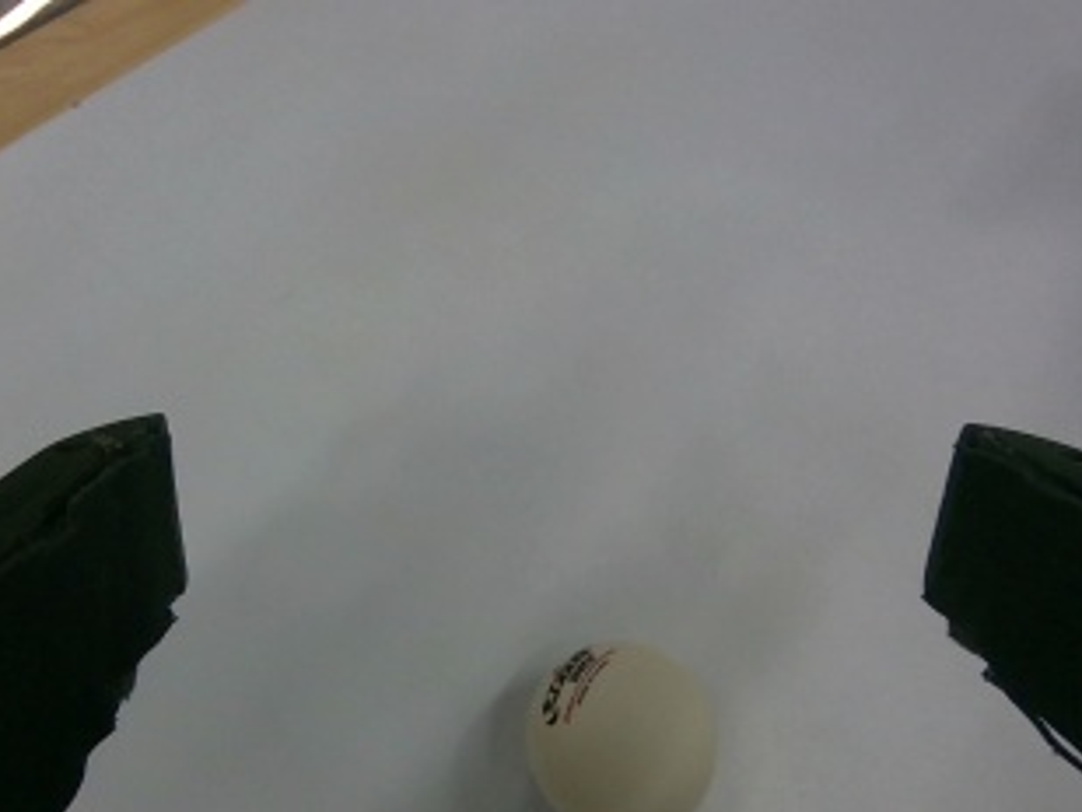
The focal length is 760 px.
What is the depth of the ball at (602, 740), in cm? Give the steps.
Real span ≈ 3.8 cm
Endpoints: (526, 740), (716, 740)
Span in the image = 716 - 526 = 190 px
Distance = focal length × real span / span in the image = 760 × 3.8 / 190 = 15.2 cm
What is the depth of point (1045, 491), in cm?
6.5
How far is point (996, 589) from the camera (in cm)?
7.2
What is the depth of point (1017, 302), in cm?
24.0
